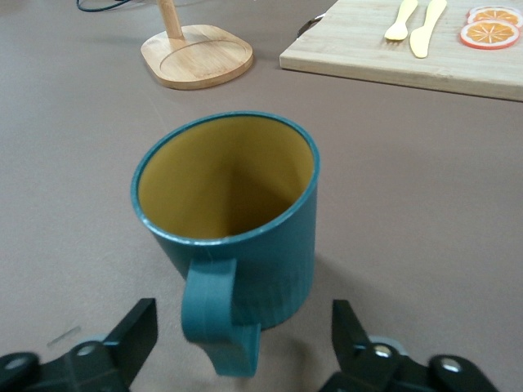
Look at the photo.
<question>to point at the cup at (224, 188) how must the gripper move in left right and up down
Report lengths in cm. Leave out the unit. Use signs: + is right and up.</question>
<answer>[-1.3, +6.7]</answer>
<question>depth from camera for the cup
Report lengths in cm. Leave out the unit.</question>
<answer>18.6</answer>
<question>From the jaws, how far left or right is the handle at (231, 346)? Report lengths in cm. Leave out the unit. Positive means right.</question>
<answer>-0.2</answer>
